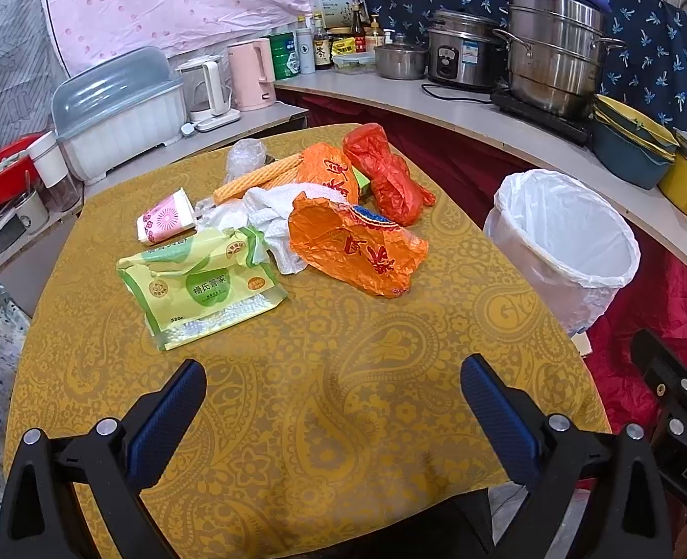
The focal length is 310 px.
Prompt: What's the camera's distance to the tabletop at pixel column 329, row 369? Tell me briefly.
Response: It's roughly 0.265 metres from the lens.

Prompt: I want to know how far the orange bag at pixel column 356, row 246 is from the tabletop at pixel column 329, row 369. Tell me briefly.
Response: It comes to 0.117 metres.

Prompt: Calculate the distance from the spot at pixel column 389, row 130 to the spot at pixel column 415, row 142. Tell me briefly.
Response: Straight line: 0.084 metres.

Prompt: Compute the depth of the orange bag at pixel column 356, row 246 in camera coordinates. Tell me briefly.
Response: Close to 0.300 metres.

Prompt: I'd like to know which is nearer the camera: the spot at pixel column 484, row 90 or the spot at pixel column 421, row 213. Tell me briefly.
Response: It looks like the spot at pixel column 421, row 213 is nearer.

